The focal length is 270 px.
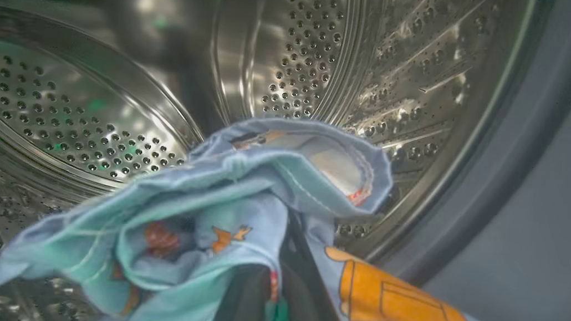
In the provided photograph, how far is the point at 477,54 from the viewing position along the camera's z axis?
229 mm

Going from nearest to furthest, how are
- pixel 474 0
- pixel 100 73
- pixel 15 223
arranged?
pixel 474 0 < pixel 15 223 < pixel 100 73

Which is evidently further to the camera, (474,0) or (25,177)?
(25,177)

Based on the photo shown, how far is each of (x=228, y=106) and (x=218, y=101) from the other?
0.015 metres

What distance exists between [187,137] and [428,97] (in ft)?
0.992

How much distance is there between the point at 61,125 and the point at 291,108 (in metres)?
0.301

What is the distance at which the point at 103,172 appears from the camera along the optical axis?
371 mm

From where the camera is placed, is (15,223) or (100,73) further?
(100,73)

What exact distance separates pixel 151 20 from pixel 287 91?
184 mm

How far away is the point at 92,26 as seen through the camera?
11.56 inches

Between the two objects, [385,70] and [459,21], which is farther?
[385,70]

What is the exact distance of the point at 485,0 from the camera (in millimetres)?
217

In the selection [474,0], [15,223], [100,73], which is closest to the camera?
[474,0]

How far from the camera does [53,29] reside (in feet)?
0.930

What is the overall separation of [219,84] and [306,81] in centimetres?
11.9

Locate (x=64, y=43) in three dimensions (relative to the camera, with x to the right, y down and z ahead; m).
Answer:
(-0.248, -0.132, 0.295)

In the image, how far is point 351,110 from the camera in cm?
38.6

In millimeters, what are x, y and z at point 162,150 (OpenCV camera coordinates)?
(-177, -14, 385)

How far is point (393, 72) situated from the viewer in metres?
0.324

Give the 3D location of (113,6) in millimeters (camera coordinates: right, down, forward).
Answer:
(-184, -165, 286)

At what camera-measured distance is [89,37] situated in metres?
0.300

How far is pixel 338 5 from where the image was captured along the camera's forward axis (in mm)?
341

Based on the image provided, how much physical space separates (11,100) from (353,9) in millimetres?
426
